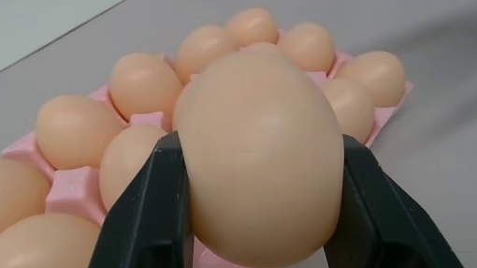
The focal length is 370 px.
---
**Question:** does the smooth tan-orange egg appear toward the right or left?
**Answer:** left

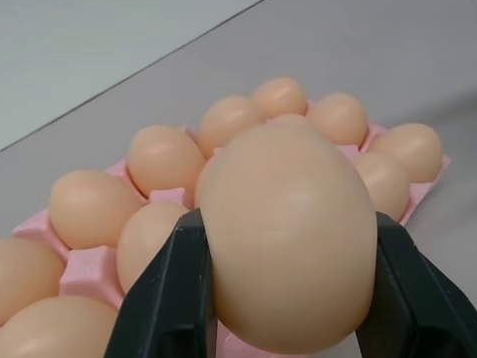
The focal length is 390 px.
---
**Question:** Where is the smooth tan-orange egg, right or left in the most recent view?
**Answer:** left

